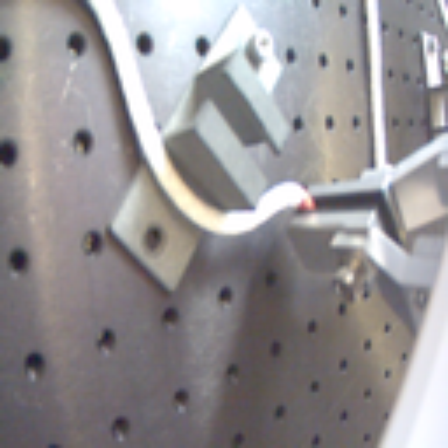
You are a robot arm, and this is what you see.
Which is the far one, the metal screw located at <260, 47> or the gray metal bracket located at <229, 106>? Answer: the metal screw
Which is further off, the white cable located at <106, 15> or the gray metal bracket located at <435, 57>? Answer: the gray metal bracket
